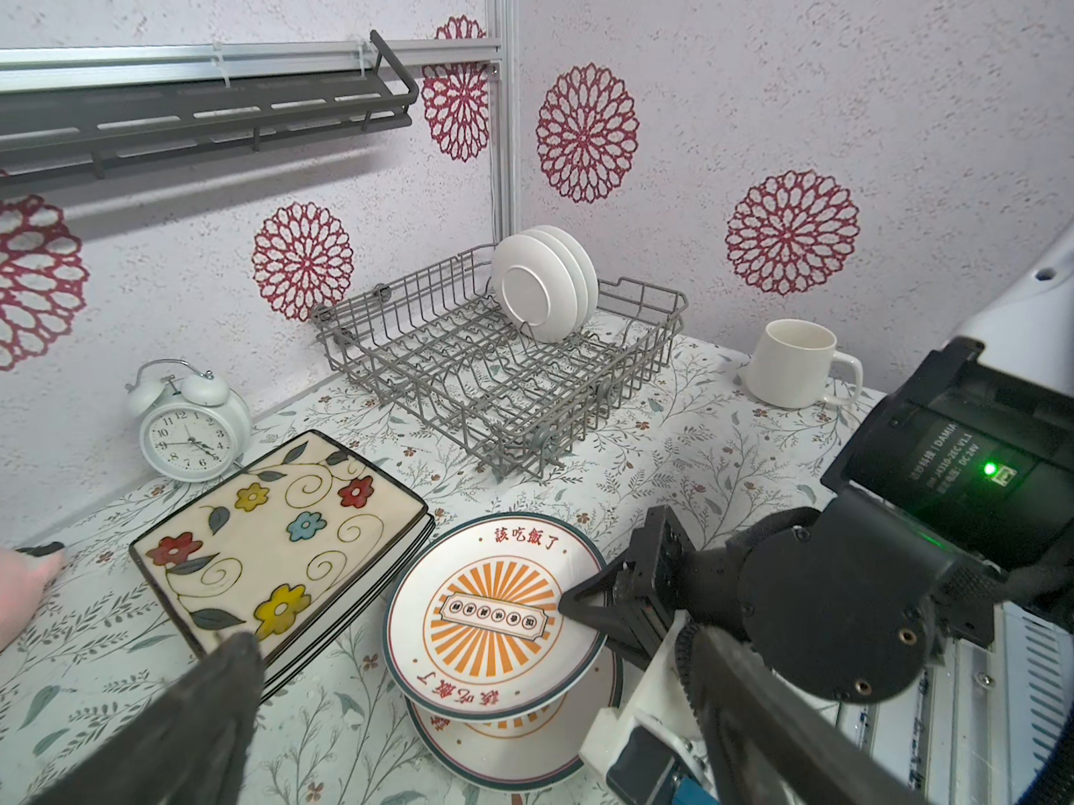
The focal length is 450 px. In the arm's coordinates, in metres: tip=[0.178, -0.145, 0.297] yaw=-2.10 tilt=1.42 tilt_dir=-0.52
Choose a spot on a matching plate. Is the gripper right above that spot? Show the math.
Matching plate: at (505, 746)
Going straight down, the gripper lands: below the picture
Offset right in the picture ≈ 0.000 m
Offset up in the picture ≈ 0.087 m
Picture right, in the arm's axes = (cos(yaw), sin(yaw)) = (cos(-2.10), sin(-2.10)) = (-0.505, -0.863)
Picture up, in the arm's axes = (-sin(yaw), cos(yaw)) = (0.863, -0.505)
Move = offset right · picture right + offset up · picture up = 0.000 · (-0.505, -0.863) + 0.087 · (0.863, -0.505) = (0.075, -0.044) m
Goal = tip + move = (0.178, -0.145) + (0.075, -0.044) = (0.253, -0.189) m
Length of the move = √(0.075² + (-0.044)²) = 0.087 m
Lined up (within 0.02 m)? 0.087 ≥ 0.02, so no
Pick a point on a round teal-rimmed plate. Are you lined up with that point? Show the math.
Round teal-rimmed plate: at (491, 613)
Going straight down, the gripper lands: below the picture
Offset right in the picture ≈ -0.006 m
Offset up in the picture ≈ 0.159 m
Picture right, in the arm's axes = (cos(yaw), sin(yaw)) = (cos(-2.10), sin(-2.10)) = (-0.505, -0.863)
Picture up, in the arm's axes = (-sin(yaw), cos(yaw)) = (0.863, -0.505)
Move = offset right · picture right + offset up · picture up = -0.006 · (-0.505, -0.863) + 0.159 · (0.863, -0.505) = (0.140, -0.075) m
Goal = tip + move = (0.178, -0.145) + (0.140, -0.075) = (0.318, -0.220) m
Length of the move = √(0.140² + (-0.075)²) = 0.159 m
Lined up (within 0.02 m)? 0.159 ≥ 0.02, so no
